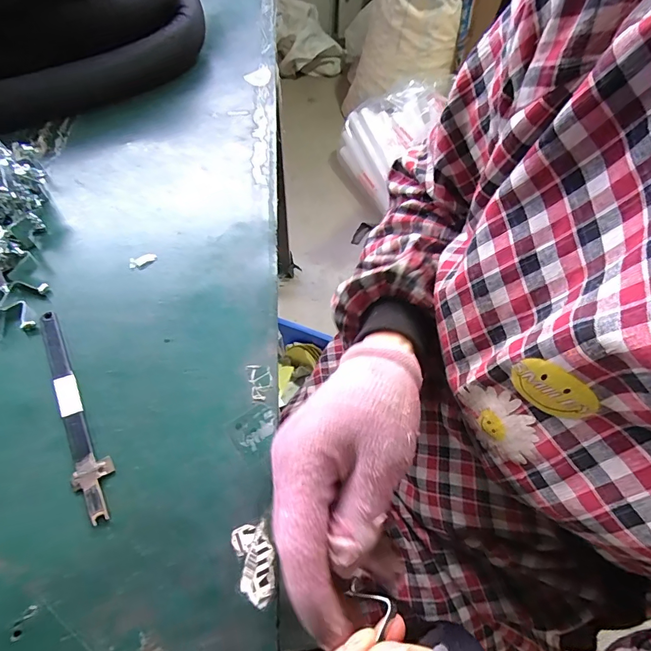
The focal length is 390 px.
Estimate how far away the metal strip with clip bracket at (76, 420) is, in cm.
28.1
